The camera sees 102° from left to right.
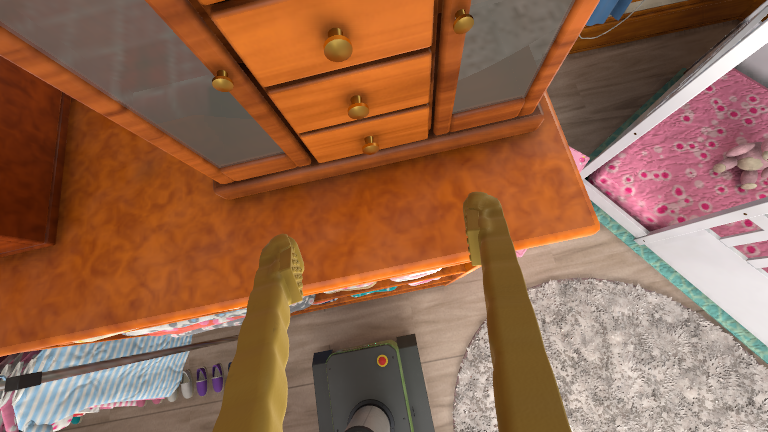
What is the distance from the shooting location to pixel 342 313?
5.402 ft

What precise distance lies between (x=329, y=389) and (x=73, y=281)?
123.7cm

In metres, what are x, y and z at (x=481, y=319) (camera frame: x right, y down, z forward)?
(0.488, 0.519, 1.563)

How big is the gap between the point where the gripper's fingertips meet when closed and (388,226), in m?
0.114

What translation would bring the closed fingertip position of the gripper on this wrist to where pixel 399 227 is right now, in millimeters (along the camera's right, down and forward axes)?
(16, 1, 112)

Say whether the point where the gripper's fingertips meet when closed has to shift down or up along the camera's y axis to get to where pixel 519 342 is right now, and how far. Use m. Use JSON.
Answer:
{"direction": "down", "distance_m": 0.020}

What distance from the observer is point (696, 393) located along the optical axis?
1373 millimetres

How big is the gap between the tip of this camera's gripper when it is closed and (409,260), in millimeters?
110

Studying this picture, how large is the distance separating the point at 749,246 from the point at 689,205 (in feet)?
0.879

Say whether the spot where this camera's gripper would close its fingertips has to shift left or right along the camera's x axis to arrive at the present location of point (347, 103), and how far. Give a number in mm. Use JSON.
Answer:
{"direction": "left", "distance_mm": 23}

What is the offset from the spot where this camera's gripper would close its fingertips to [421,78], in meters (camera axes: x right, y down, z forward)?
(0.025, -0.097, 0.024)

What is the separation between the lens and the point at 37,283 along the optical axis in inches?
12.31

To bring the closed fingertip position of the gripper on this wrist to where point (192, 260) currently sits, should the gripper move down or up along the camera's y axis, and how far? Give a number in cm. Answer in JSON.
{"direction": "down", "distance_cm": 3.3}

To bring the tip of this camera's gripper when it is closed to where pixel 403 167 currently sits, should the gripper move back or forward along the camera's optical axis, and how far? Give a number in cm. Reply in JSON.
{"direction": "forward", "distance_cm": 12.7}

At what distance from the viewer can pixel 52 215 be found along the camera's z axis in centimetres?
32.4

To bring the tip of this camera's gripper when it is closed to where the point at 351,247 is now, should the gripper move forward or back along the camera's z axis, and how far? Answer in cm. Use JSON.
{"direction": "forward", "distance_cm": 11.3}

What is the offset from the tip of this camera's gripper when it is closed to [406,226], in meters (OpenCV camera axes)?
(0.022, 0.000, 0.112)

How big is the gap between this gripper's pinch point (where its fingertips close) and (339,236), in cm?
12.3

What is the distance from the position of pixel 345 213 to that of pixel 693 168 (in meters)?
1.875

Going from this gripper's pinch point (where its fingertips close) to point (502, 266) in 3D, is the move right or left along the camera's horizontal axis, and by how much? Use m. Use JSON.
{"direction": "right", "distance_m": 0.041}
